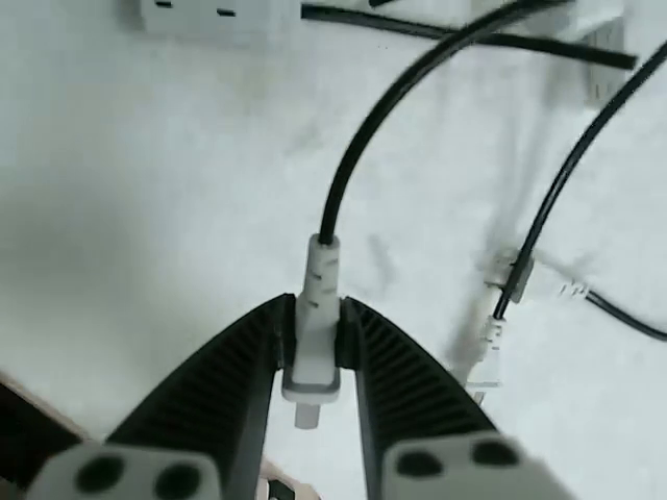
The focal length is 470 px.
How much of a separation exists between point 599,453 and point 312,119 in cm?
23.4

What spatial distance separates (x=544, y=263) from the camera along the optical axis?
22.1 cm

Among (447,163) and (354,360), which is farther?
(447,163)

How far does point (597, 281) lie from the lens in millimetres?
227

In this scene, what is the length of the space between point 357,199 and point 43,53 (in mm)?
139

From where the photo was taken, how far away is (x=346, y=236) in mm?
215

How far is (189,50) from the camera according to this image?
18.8 centimetres

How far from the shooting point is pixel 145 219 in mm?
208

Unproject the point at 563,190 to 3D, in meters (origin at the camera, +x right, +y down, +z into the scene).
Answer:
(0.105, -0.024, 0.213)

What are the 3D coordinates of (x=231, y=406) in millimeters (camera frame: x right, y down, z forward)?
(-18, 31, 91)

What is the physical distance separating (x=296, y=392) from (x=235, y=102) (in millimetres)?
121

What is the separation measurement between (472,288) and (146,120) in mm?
163

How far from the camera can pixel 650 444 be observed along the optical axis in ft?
0.842

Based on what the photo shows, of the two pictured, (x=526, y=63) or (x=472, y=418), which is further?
(x=526, y=63)

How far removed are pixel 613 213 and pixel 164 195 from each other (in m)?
0.202

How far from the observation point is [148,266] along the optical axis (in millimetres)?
215

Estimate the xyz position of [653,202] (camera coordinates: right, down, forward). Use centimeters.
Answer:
(14.9, -1.9, 21.7)

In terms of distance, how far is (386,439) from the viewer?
83mm

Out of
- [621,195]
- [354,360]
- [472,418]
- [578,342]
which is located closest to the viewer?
[472,418]

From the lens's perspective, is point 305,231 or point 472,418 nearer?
point 472,418

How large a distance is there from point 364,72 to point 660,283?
6.88 inches

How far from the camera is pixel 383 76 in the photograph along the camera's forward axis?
195 millimetres

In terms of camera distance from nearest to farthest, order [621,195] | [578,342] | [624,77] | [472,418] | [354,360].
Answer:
1. [472,418]
2. [354,360]
3. [624,77]
4. [621,195]
5. [578,342]
